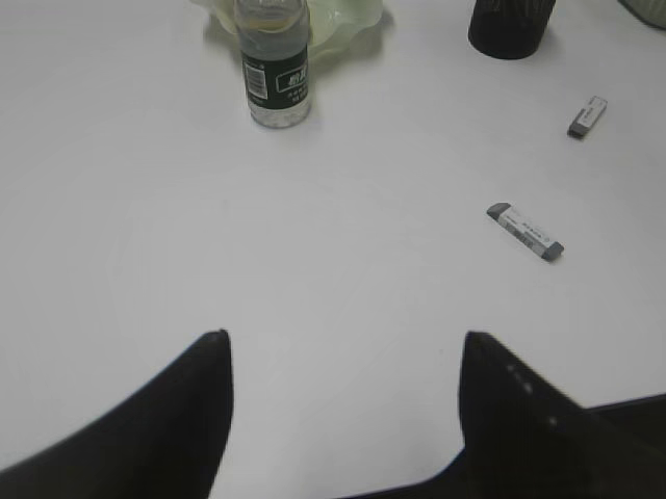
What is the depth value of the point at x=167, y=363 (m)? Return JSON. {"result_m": 0.35}
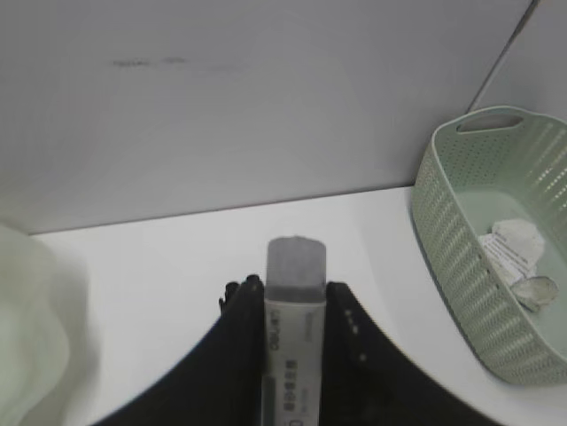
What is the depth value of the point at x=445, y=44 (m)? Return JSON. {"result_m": 0.31}
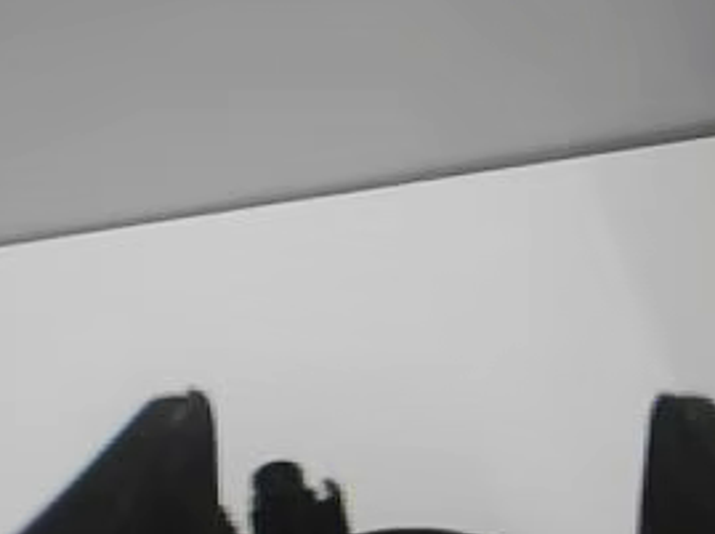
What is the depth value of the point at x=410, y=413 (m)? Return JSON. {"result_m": 0.32}
